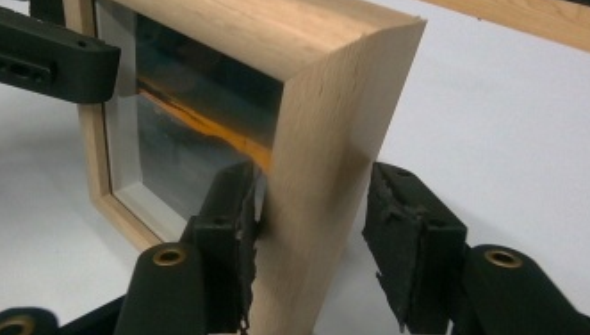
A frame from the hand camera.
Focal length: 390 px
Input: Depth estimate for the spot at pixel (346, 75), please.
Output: 3.0 inches
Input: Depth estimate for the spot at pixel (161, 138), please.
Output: 6.0 inches
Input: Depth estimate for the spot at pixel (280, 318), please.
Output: 3.9 inches
